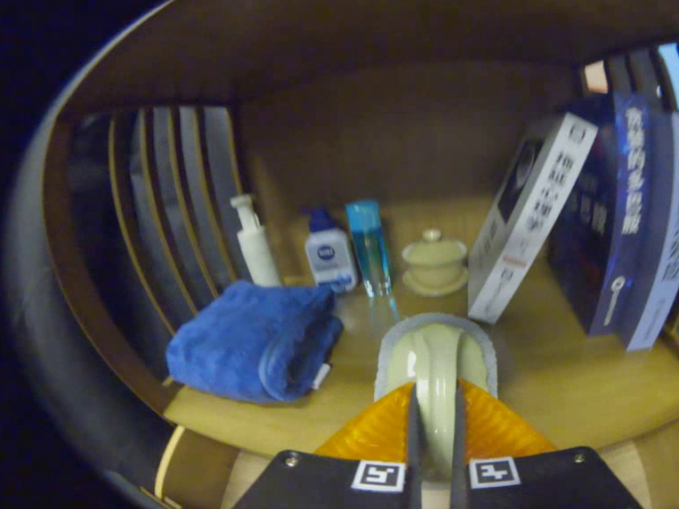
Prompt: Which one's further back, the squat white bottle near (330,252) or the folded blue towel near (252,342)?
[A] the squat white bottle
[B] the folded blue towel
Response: [A]

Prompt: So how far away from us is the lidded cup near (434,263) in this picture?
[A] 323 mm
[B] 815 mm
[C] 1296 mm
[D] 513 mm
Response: [A]

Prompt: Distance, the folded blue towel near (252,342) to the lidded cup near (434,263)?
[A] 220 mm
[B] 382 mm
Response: [A]

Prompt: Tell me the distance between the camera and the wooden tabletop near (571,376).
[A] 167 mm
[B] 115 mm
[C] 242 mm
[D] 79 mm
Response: [A]

